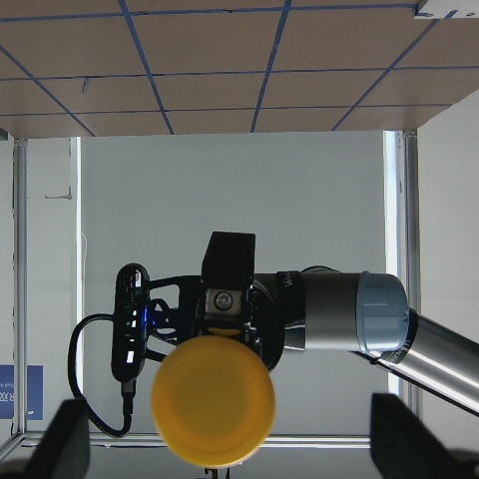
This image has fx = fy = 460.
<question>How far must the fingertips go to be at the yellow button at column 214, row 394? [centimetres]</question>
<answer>0.7</answer>
